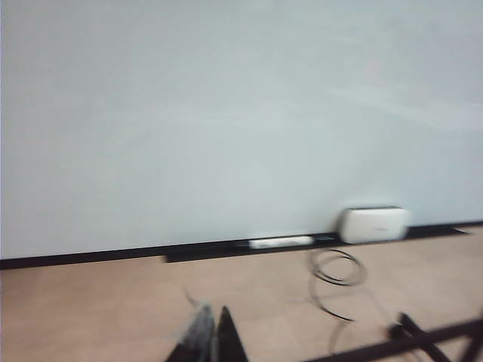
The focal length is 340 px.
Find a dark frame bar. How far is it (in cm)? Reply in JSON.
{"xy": [423, 339], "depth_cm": 86.5}
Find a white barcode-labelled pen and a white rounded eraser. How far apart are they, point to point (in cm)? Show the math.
White barcode-labelled pen: pixel (281, 242), depth ~ 56.5 cm
White rounded eraser: pixel (373, 225), depth ~ 59.4 cm
Difference across the image ~ 16.5 cm
Depth difference = 59.4 - 56.5 = 2.9 cm
Distance = sqrt(difference across the image**2 + depth difference**2) = sqrt(16.5**2 + 2.9**2) = 16.8 cm
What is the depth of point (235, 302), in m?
1.348
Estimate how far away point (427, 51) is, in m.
0.517
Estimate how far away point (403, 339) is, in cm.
85.7
